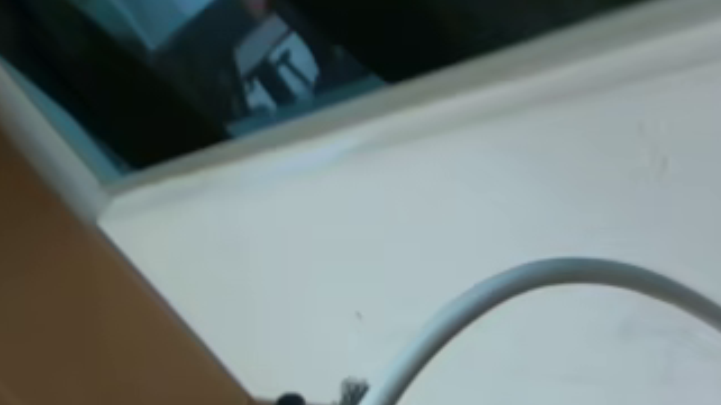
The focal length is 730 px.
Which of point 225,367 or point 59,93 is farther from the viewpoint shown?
point 225,367

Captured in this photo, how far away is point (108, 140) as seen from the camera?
34.17 inches

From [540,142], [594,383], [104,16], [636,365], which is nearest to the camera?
[540,142]

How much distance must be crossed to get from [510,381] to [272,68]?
0.37 metres

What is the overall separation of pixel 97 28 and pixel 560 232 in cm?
50.8

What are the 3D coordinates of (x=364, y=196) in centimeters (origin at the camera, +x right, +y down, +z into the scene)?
(0.3, -0.5, 62.2)

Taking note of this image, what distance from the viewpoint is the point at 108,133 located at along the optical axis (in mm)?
857

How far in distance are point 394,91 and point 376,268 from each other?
19.4 cm

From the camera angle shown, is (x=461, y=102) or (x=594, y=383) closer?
(x=461, y=102)

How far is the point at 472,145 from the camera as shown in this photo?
52.5 cm

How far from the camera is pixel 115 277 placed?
93.2 cm

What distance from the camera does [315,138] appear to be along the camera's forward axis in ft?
1.99

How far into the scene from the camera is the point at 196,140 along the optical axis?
0.78m

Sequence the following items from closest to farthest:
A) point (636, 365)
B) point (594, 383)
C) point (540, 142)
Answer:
point (540, 142), point (636, 365), point (594, 383)

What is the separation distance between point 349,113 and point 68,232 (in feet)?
1.58

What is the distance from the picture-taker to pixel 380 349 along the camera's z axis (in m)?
0.78

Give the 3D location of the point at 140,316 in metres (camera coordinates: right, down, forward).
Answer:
(-0.293, 0.151, 0.950)

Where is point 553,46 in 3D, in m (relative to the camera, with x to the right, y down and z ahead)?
(0.120, -0.098, 0.465)

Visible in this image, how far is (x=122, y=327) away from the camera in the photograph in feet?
3.05

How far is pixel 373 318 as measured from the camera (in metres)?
0.75

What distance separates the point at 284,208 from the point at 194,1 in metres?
0.21

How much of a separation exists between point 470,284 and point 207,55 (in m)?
0.33

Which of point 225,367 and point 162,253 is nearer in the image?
point 162,253
